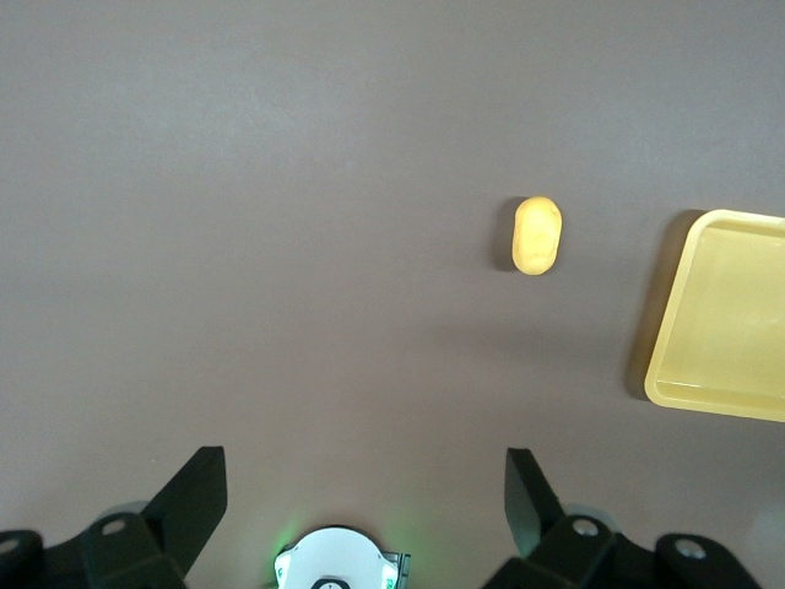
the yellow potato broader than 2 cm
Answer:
yes
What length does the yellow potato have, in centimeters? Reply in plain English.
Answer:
The longest side of the yellow potato is approximately 9.1 cm.
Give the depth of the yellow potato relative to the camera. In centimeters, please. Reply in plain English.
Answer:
From the look of it, the yellow potato is 53.8 cm from the camera.
